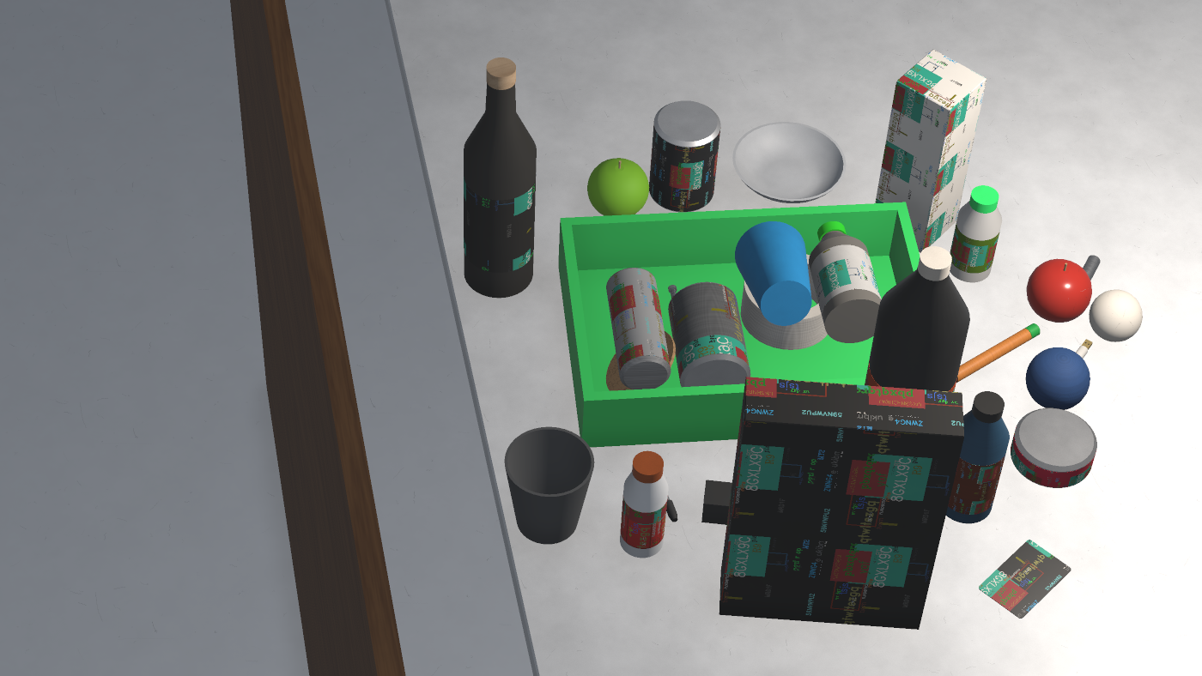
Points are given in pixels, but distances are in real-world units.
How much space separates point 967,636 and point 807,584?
17.3 centimetres

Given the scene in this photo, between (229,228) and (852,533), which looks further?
(229,228)

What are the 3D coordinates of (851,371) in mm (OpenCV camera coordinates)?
(267, 35, 2609)

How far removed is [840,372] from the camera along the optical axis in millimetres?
2607

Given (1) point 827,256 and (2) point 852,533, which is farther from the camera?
(1) point 827,256

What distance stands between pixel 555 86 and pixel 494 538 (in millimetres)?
922

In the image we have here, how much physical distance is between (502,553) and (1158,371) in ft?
4.048

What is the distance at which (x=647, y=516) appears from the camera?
2.387 meters

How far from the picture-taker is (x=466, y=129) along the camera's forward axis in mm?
2838

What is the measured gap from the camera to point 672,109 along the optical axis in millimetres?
2714

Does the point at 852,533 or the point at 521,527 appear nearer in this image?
the point at 852,533

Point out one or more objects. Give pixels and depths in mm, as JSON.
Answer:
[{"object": "can", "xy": [708, 335], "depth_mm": 2536}, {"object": "box", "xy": [838, 501], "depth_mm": 2250}]

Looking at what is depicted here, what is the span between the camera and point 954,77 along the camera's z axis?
260.6cm

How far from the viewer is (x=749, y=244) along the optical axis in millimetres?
2574

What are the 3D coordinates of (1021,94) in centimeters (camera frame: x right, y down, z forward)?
(50.1, -29.0, 291.7)

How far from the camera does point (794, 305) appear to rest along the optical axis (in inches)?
99.02

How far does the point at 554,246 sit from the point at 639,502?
0.443 metres

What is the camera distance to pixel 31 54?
425.4 cm
